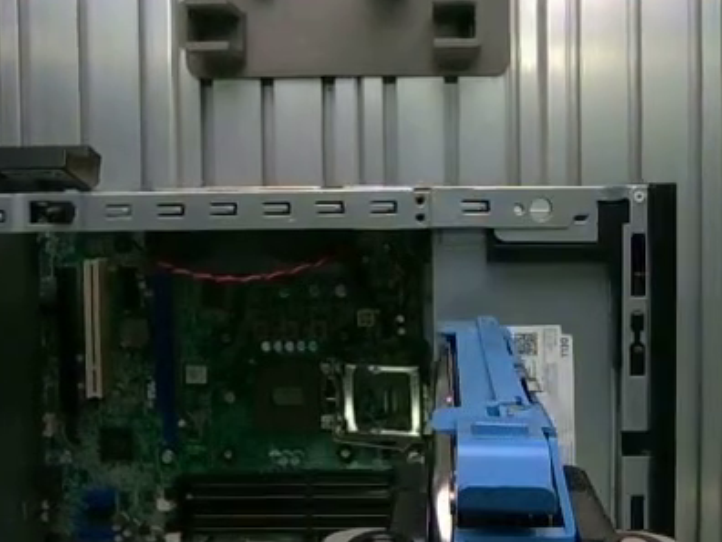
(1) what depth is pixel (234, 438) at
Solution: 47.6 cm.
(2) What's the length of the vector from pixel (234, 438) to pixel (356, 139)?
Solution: 20.6 cm.
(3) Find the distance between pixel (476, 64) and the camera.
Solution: 44.9 cm.
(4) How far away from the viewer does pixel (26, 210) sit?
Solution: 31.4 cm.
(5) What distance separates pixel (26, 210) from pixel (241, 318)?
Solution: 17.5 cm.
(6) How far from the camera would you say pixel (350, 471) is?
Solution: 46.9 cm.
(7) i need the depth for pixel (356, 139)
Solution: 46.7 cm.
